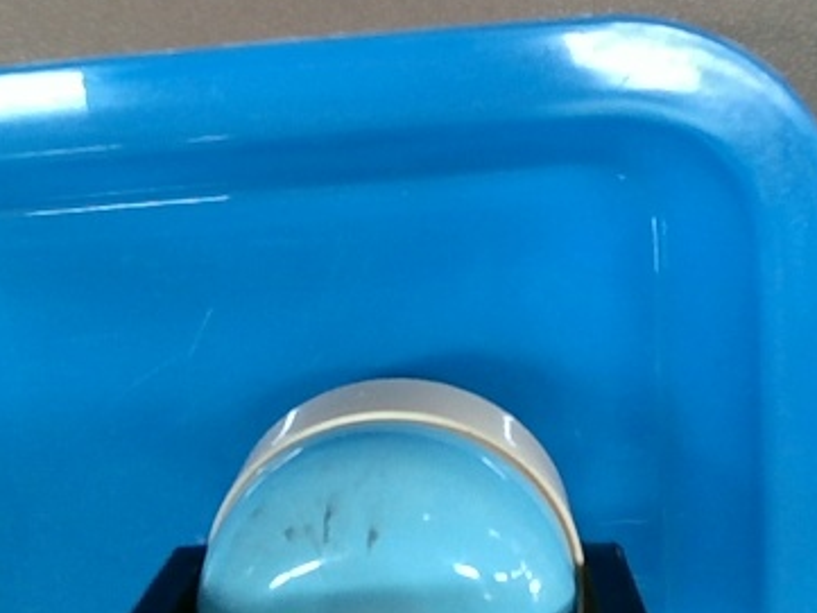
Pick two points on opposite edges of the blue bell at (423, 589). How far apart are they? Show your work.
Real size ≈ 5.6 cm
Edges: (200, 589), (580, 589)
Size in pixels = 580 - 200 = 380 px
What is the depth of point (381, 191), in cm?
16.1
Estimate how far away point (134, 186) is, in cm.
15.9
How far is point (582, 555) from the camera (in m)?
0.146
